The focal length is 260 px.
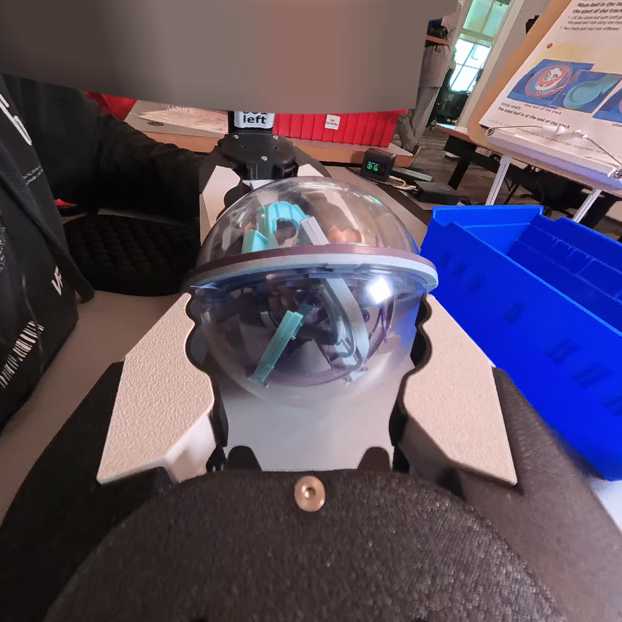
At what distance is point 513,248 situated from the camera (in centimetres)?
41.1

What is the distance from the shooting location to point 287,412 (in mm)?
210

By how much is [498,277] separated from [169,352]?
0.931 feet

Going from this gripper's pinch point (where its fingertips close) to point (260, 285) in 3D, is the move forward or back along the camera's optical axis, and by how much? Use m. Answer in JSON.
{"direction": "back", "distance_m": 0.032}

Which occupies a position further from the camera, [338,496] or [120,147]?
[120,147]

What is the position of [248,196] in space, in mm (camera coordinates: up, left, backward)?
(65, 35, -148)

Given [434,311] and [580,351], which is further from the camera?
[580,351]

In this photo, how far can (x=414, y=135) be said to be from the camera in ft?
11.156

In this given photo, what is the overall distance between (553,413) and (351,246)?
0.862 ft

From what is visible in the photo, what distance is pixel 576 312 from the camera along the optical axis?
0.199 meters

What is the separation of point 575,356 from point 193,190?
43.9cm

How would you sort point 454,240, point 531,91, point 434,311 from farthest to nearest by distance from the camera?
point 531,91 > point 454,240 > point 434,311

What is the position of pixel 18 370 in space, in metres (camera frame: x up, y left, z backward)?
(-0.041, 0.205, -0.182)

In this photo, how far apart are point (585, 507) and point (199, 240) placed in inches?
14.56

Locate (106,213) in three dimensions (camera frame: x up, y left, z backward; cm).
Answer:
(14.2, 29.8, -38.1)

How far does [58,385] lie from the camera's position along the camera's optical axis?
199 mm

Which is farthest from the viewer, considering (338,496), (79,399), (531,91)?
(531,91)

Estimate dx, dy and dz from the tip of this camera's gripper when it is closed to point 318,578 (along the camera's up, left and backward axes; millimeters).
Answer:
(-55, -1, 113)

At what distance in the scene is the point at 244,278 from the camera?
4.62 inches

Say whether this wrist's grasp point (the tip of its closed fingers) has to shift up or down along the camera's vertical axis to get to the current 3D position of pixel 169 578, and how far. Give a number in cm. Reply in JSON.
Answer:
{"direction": "down", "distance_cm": 5.5}

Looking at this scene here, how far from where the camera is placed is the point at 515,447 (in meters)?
0.061

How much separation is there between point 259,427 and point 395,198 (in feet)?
1.956

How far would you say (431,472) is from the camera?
6.5 centimetres

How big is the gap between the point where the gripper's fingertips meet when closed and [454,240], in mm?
216

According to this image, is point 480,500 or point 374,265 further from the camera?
point 374,265

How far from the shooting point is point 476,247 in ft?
0.868

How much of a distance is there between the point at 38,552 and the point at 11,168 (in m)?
0.261
